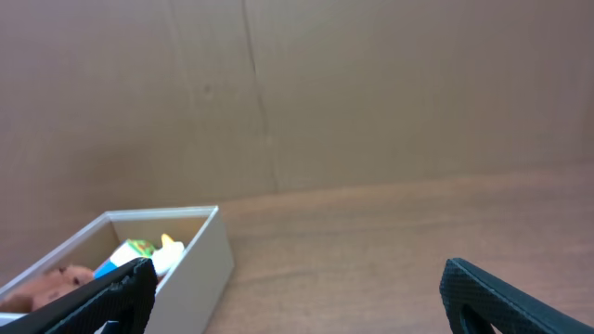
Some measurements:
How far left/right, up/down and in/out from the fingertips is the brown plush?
255 millimetres left, 171 millimetres down and 155 millimetres forward.

